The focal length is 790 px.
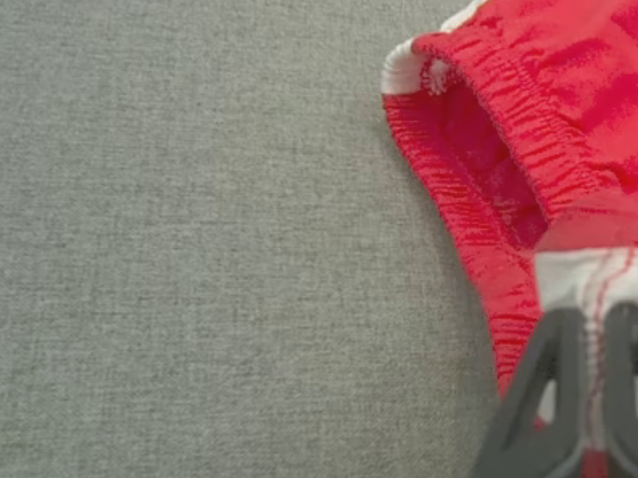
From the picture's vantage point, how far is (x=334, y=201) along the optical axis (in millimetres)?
237

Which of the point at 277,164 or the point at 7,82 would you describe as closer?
the point at 277,164

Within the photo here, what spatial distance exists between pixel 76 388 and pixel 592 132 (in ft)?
0.516

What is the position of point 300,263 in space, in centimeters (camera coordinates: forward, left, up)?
(22.5, 0.4, -0.7)

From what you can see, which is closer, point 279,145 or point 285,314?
point 285,314

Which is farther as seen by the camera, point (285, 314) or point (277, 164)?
point (277, 164)

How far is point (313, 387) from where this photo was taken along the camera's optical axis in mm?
203

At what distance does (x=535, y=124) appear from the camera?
8.63 inches

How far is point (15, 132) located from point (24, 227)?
0.115 ft

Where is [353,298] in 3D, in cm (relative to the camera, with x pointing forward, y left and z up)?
(21.8, -0.9, -1.6)

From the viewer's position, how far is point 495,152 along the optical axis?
0.235 metres

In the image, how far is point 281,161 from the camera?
9.72 inches

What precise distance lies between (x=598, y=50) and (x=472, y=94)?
45mm

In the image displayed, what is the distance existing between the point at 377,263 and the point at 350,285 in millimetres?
11

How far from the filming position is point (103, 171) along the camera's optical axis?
245mm

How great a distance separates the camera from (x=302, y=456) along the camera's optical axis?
0.193m

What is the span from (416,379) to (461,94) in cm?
9.4

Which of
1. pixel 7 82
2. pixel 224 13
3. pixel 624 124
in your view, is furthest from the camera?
pixel 224 13

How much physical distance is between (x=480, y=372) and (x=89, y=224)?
11.0 centimetres

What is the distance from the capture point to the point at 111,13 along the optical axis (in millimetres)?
290

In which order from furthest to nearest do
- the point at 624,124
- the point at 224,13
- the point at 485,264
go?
the point at 224,13, the point at 624,124, the point at 485,264

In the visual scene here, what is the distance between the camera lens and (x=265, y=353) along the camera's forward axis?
209mm

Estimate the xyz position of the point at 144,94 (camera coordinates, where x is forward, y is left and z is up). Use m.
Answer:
(0.265, 0.050, 0.043)
